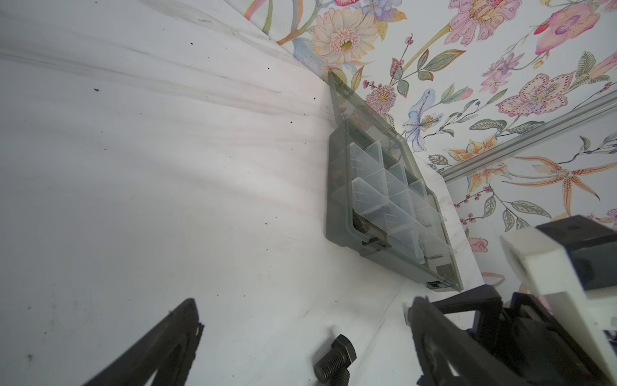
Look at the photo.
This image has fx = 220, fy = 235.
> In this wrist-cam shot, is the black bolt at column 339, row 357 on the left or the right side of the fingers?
right
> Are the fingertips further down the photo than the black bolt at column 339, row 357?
no
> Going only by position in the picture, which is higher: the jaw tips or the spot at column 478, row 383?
the jaw tips
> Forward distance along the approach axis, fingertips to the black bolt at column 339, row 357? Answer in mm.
53
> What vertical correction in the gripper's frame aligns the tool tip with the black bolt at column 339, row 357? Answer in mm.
down by 138
